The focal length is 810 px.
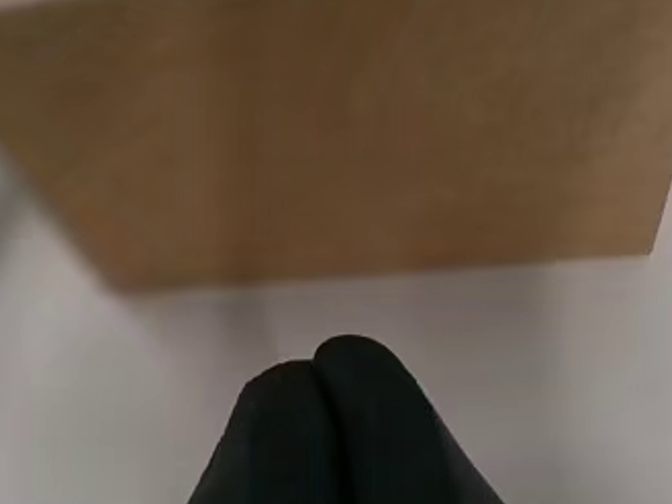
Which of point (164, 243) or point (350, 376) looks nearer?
point (350, 376)

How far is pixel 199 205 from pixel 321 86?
0.030 meters

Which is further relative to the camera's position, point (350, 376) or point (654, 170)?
point (654, 170)

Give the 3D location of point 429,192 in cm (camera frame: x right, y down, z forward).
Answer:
(1.3, -0.8, 11.3)

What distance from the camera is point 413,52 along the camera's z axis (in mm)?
93

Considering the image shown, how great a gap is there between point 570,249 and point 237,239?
5.0 centimetres

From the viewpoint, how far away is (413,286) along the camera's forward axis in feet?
0.421

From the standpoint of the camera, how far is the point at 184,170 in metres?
0.111

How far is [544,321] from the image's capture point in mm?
121

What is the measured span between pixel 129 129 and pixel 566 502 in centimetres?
7.5

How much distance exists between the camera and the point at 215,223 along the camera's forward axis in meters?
0.121

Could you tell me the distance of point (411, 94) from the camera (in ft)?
0.324

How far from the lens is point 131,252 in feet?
0.418

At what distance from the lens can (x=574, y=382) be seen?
0.374 ft

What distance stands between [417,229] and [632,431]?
41 mm

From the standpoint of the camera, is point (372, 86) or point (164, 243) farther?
point (164, 243)

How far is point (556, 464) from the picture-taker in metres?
0.107

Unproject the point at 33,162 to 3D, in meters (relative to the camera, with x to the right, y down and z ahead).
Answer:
(-0.042, -0.012, 0.110)

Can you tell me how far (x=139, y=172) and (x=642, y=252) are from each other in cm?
7.5

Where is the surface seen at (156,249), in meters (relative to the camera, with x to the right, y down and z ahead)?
(-0.029, 0.000, 0.127)
